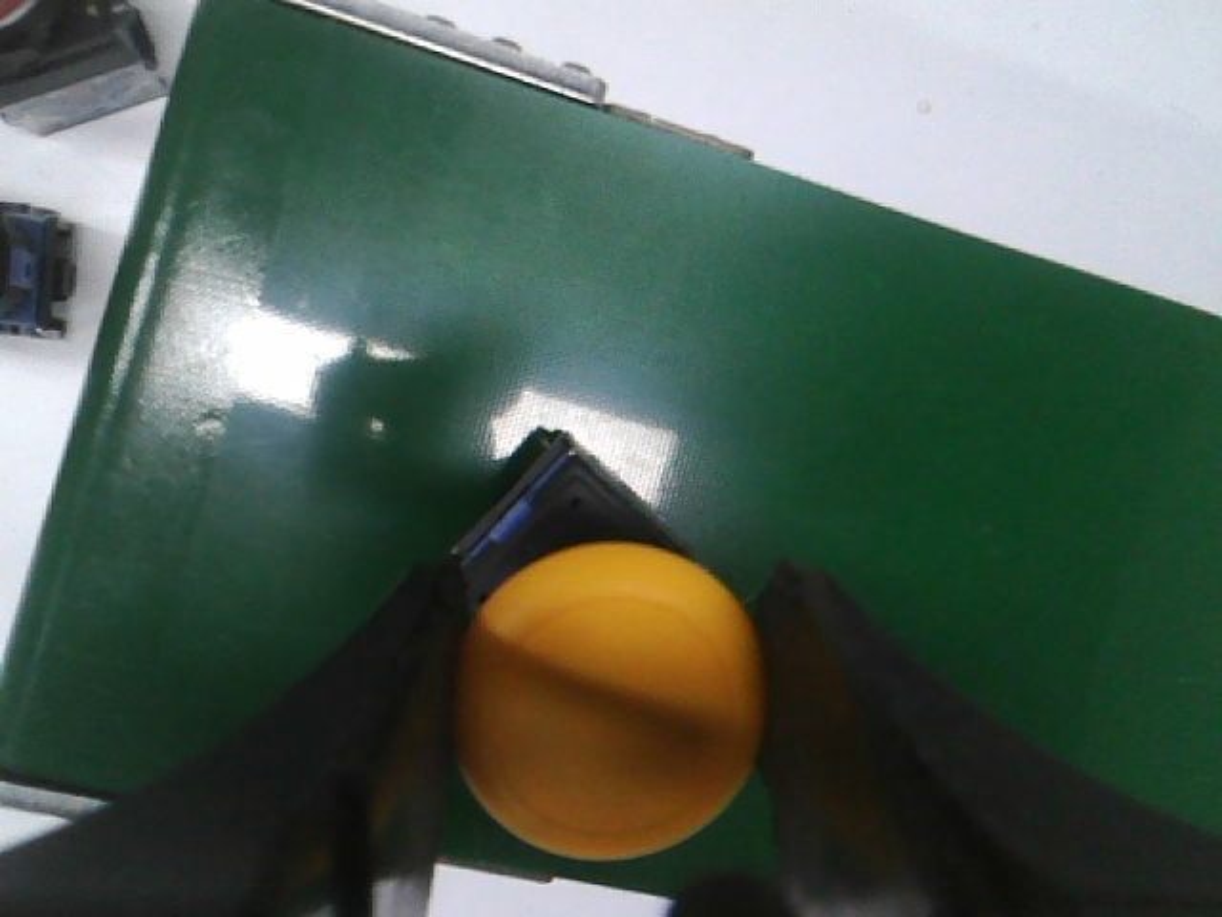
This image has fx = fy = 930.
the yellow button at [608, 725] width estimate = 0.039 metres
